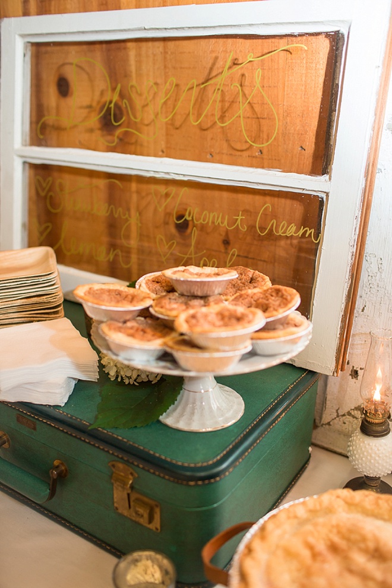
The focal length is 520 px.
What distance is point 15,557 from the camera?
1032 millimetres

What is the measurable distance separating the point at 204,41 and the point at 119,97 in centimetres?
30

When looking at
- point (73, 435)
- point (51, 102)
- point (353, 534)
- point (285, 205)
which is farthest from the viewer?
point (51, 102)

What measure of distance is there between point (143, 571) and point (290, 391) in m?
0.51

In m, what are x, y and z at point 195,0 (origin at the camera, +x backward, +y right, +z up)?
(-1.23, 0.00, 0.69)

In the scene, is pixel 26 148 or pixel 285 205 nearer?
pixel 285 205

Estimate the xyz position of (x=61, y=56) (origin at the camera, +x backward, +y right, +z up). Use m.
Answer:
(-1.52, -0.39, 0.69)

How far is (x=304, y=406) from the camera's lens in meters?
1.23

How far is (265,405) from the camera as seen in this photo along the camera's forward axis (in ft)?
3.62

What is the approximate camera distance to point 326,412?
1.39 meters

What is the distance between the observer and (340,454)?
4.55 ft

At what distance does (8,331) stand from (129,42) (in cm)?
80

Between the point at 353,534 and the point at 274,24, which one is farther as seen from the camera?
the point at 274,24

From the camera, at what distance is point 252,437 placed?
1.00 metres

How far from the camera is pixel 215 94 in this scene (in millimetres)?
1267

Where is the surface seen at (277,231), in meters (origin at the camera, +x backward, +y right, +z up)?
(-1.26, 0.20, 0.15)

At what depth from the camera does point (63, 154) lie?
1555 millimetres

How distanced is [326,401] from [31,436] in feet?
2.43

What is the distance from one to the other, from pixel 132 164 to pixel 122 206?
137 mm

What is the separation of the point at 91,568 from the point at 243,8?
121cm

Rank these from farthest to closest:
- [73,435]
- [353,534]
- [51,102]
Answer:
[51,102]
[73,435]
[353,534]

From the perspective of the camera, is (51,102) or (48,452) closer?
(48,452)

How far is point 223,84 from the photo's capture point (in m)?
1.25
